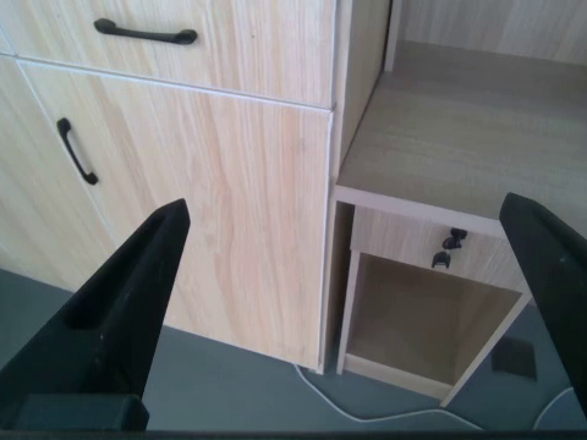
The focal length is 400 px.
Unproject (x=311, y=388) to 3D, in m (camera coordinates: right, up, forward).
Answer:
(0.044, -0.414, 0.973)

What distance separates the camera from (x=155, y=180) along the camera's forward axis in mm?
612

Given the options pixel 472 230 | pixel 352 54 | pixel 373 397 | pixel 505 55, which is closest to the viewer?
pixel 352 54

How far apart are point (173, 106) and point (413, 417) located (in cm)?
85.8

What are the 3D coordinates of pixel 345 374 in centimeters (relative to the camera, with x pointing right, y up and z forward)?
(13.1, -39.0, 99.4)

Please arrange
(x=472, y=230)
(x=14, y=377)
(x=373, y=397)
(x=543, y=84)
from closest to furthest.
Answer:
(x=14, y=377) → (x=472, y=230) → (x=543, y=84) → (x=373, y=397)

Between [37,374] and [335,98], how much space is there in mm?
411

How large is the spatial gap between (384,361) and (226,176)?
594 mm

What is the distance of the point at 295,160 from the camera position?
0.500m

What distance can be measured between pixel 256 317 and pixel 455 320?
48.5cm

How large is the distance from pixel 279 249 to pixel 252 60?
304mm

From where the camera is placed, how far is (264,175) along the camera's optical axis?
0.535 meters

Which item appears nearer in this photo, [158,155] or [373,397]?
[158,155]

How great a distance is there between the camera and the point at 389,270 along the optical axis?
1.047 meters

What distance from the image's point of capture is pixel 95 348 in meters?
0.077

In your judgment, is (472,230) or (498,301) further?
(498,301)

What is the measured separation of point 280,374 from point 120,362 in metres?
0.978

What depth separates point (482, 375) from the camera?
981 millimetres

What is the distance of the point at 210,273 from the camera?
29.76 inches

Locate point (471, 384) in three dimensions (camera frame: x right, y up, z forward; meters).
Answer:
(0.440, -0.408, 0.970)

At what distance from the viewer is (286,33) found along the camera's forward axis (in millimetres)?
392

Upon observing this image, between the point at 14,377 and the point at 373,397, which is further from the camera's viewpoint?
the point at 373,397

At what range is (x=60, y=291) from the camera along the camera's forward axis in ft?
3.695
